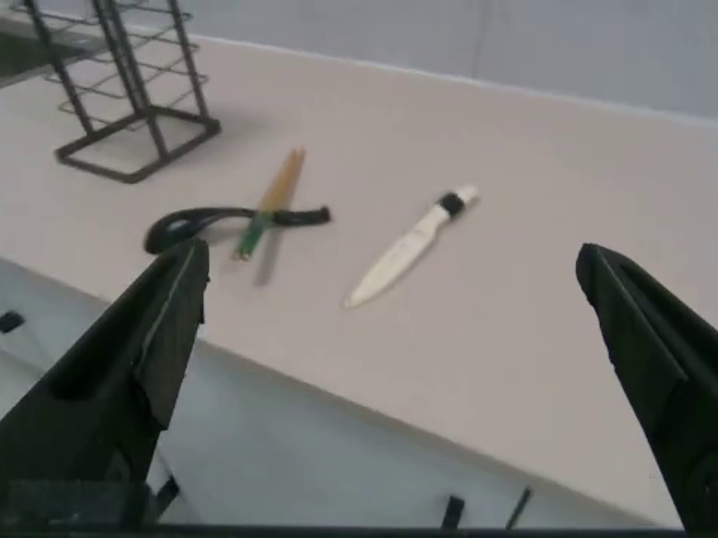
In this image, the depth of pixel (284, 416) is roughly 0.392m.
Pixel (20, 431) appears at a camera distance of 0.067m.
From the viewpoint of this photo, pixel (268, 428) is 0.422m away.
The range from the camera to pixel (575, 293) is 0.392m.
The camera sees pixel (620, 187) at a depth of 0.533m.
Along the camera's viewing axis, pixel (673, 432) is 0.085m out.
